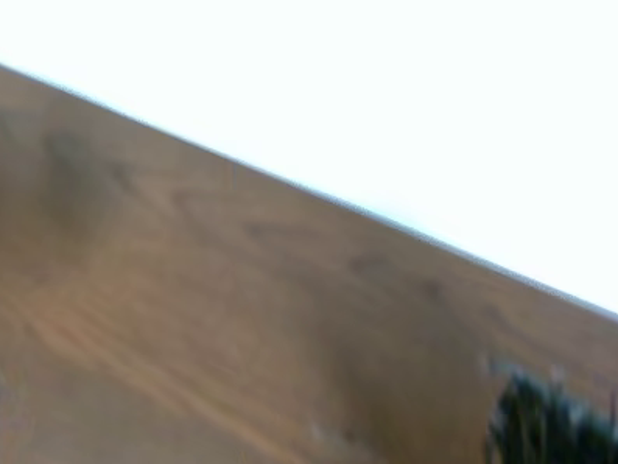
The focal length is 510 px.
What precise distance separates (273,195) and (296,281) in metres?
0.137

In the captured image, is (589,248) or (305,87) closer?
(305,87)

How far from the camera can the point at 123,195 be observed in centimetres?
62.0

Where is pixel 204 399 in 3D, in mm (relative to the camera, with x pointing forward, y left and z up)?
(485, 104, -165)

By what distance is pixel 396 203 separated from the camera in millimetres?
679

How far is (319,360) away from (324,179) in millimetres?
252

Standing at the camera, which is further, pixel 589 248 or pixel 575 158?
pixel 589 248

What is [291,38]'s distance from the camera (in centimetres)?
56.5

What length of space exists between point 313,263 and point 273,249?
5.2cm

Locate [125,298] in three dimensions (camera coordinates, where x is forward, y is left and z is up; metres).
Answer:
(0.530, 0.202, -0.073)

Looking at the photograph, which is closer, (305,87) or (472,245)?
(305,87)

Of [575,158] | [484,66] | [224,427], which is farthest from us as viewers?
[575,158]

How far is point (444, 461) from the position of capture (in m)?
0.511

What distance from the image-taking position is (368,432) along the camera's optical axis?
1.671 ft

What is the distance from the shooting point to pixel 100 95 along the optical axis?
27.94 inches

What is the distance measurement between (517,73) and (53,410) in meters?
0.549

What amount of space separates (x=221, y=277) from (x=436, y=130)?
0.293m

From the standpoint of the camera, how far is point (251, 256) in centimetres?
61.0

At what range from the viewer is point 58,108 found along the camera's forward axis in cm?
69.2

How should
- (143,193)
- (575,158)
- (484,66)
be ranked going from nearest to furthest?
(484,66)
(575,158)
(143,193)

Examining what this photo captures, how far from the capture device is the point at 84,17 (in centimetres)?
62.4

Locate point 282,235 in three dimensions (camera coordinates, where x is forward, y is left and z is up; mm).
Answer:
(642, 36, -5)

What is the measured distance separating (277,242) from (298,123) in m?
0.150
